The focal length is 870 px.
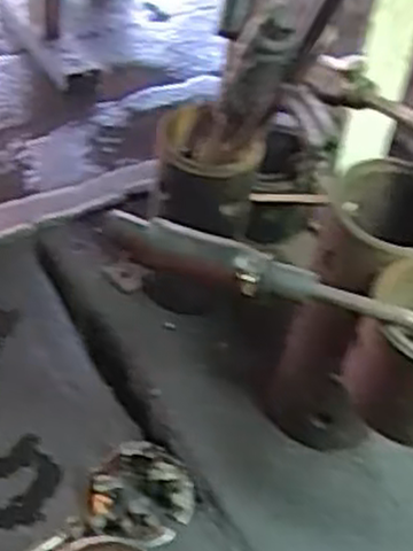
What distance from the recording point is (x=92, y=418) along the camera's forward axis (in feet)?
2.35

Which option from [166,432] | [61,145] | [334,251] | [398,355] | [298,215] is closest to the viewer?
[398,355]

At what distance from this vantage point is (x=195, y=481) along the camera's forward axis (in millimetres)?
665

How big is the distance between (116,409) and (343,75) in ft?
1.07

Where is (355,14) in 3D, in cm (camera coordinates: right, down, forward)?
(11.7, -20.5, 67.9)

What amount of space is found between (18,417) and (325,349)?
261mm

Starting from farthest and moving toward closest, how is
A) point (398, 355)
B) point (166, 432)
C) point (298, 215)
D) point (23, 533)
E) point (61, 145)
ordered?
point (61, 145)
point (298, 215)
point (166, 432)
point (23, 533)
point (398, 355)

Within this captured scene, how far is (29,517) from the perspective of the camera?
645 mm

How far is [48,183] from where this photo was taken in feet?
7.97

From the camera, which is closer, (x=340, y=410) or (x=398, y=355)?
(x=398, y=355)

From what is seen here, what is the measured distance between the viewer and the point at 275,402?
701mm

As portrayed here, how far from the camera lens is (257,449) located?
692mm

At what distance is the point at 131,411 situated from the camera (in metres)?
0.73

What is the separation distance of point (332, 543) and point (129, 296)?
0.938 feet

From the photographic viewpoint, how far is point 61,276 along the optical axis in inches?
31.94

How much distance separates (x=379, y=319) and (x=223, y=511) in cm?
24.7

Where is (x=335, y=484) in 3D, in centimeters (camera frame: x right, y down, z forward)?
(10.0, 16.1, 67.2)

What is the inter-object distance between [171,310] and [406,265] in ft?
1.00

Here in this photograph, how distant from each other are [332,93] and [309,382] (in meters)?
0.22

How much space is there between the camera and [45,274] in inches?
31.77

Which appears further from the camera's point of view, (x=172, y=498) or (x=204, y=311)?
(x=204, y=311)

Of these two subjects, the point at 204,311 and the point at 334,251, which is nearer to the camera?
the point at 334,251

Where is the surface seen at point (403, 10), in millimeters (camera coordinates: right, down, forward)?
(147, -197, 645)
